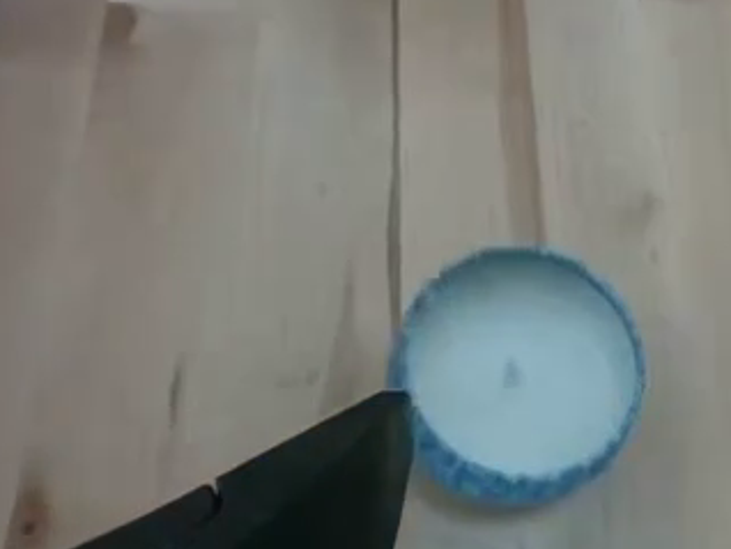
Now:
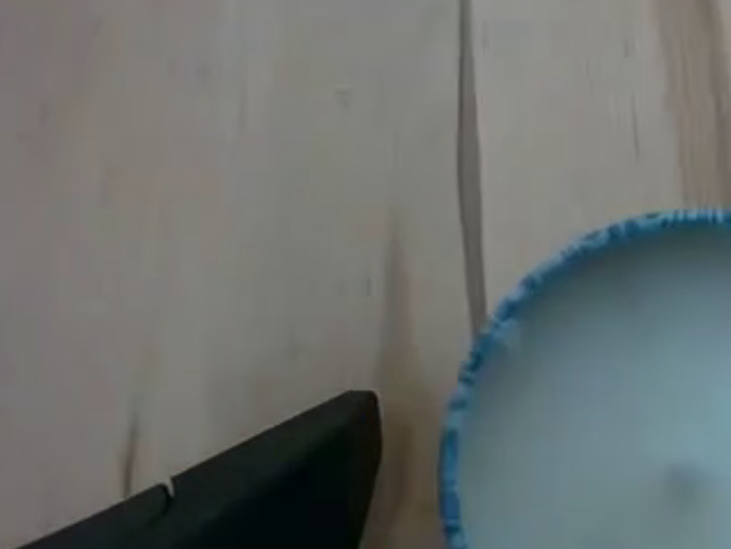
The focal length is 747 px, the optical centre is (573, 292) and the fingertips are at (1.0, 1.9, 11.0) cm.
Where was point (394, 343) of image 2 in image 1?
[344, 333]
